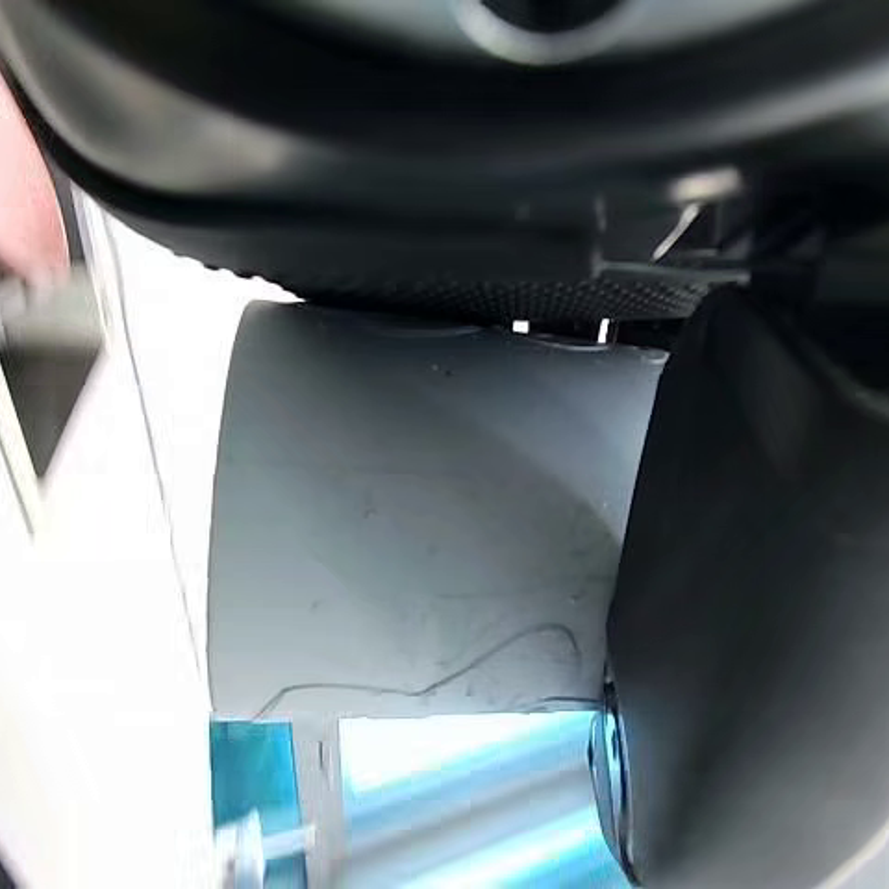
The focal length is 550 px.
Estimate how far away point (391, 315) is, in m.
0.082
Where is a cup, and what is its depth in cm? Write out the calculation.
Pixel: (413, 536)
Opposite edges: (399, 715), (450, 327)
Size in the image = √((450 − 399)² + (715 − 327)²) = 391 px
Physical size ≈ 5.6 cm
Distance = focal length × physical size / size in the image = 550 × 5.6 / 391 = 7.9 cm
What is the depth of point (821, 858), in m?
0.060
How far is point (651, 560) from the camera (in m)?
0.066
